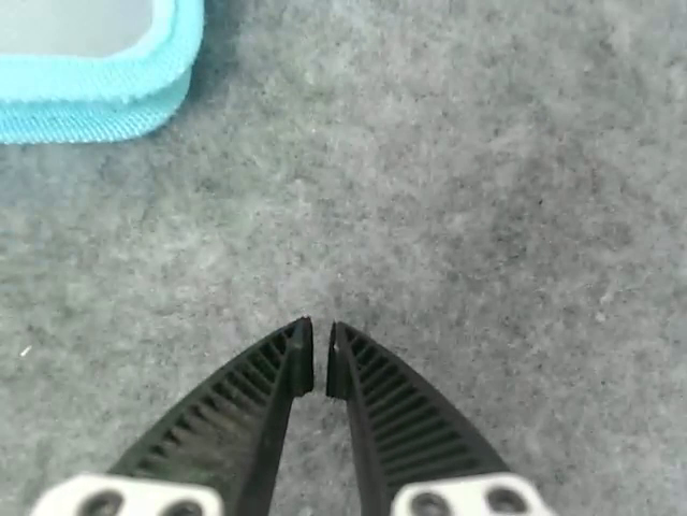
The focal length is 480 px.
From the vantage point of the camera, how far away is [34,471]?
12.2 centimetres

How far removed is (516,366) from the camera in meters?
0.14

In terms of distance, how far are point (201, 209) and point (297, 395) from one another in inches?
2.20

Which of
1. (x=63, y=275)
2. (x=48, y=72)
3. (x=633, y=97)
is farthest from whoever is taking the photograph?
(x=633, y=97)

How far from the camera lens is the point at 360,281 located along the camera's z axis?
13.5cm

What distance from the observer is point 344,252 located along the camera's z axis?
135 mm

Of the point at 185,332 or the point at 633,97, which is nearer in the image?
the point at 185,332

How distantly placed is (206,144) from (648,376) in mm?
144

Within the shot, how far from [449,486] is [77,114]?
11.4 cm

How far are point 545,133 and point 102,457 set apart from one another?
15.2 centimetres

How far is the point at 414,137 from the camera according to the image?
0.14 metres

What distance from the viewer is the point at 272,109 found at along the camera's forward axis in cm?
13.6

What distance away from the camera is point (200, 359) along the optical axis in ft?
0.42

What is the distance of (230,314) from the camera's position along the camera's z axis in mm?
131

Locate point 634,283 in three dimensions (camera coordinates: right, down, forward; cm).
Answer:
(8.4, 0.7, 14.5)

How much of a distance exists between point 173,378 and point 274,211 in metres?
0.05

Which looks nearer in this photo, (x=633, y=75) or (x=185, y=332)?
(x=185, y=332)

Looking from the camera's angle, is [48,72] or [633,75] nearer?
[48,72]

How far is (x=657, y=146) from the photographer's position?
0.15 m

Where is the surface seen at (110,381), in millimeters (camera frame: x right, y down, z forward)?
(-63, 32, 126)

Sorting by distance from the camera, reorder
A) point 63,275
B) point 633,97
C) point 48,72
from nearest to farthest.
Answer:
point 48,72
point 63,275
point 633,97

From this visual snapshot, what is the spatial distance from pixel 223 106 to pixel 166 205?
0.103 feet

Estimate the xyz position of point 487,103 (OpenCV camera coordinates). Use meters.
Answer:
(0.040, -0.046, 0.144)
